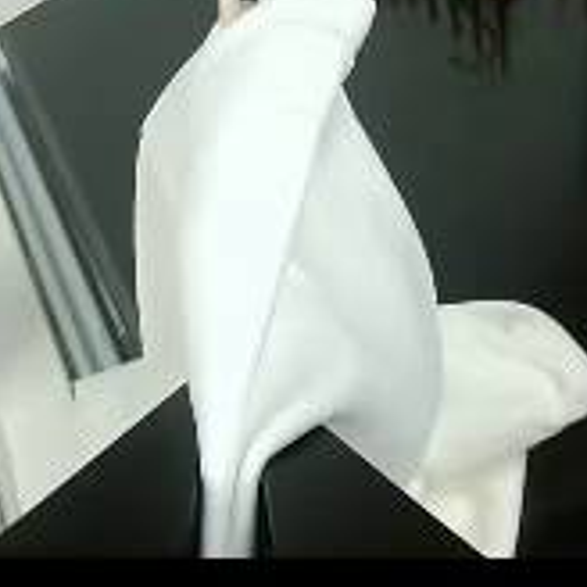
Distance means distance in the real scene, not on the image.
Please give distance of point (x=567, y=449) from point (x=420, y=5). 0.451 m
Work out how far point (x=127, y=123) is from the camera's viewpoint. 0.801 m
Now find how far point (x=202, y=1) is from point (x=463, y=502). 0.612 m
Given point (x=510, y=370) and point (x=370, y=123), return the one farther from the camera. point (x=370, y=123)
I'd like to know which is nearer the camera: point (x=420, y=5) or point (x=463, y=502). point (x=463, y=502)
Range to point (x=202, y=1)? 0.880 m
Estimate how far from the lens point (x=567, y=449) is. 0.508 m
